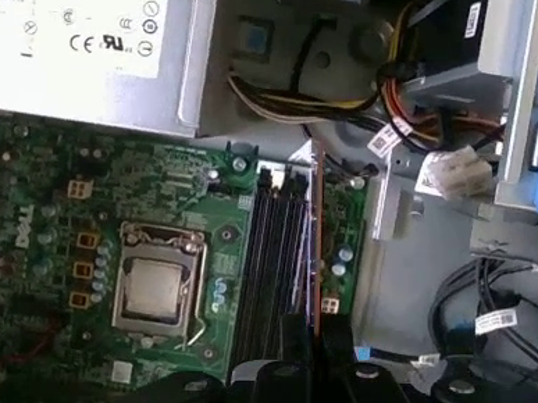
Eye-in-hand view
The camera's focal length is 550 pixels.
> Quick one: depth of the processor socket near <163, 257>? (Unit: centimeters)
33.1 cm
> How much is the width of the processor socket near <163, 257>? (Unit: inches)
2.0 in
